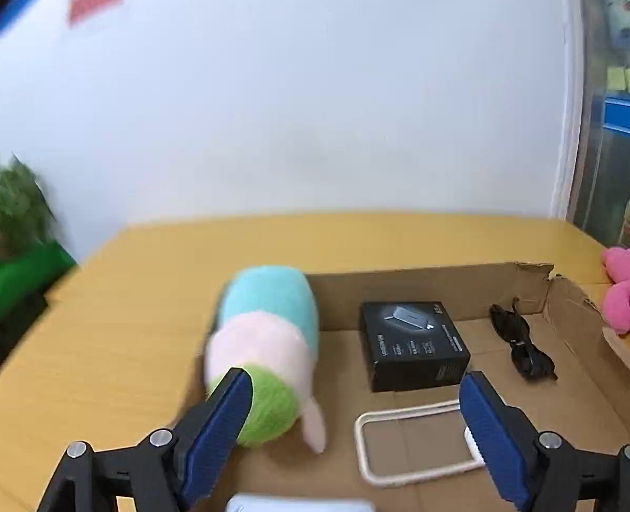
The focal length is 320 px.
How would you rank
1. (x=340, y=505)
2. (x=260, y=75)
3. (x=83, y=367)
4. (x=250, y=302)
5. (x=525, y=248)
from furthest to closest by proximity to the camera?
1. (x=260, y=75)
2. (x=525, y=248)
3. (x=83, y=367)
4. (x=250, y=302)
5. (x=340, y=505)

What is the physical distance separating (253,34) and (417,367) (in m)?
0.79

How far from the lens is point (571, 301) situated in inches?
12.91

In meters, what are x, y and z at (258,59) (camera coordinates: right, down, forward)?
(-0.152, -0.483, 0.678)

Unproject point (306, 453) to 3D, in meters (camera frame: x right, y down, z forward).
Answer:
(-0.011, 0.165, 0.235)

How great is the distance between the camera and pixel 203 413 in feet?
0.27

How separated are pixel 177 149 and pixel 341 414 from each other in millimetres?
773

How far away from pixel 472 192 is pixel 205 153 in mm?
735

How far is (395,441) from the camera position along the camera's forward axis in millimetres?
240

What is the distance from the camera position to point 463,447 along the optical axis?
0.735 ft

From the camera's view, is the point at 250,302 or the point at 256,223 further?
the point at 256,223

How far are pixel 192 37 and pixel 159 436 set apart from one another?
0.88 meters

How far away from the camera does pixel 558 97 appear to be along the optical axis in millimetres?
667

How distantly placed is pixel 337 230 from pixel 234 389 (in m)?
0.59

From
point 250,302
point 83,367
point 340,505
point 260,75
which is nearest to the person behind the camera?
point 340,505

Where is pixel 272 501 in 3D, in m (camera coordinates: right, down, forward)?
(-0.036, 0.168, 0.175)

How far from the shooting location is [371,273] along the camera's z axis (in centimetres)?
38.0

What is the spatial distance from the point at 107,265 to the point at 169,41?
58.0cm

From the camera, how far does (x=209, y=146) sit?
2.546ft

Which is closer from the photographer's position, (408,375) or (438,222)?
(408,375)

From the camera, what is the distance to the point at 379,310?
34.1 centimetres

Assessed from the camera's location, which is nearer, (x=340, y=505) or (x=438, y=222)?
(x=340, y=505)

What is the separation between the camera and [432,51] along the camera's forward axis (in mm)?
654
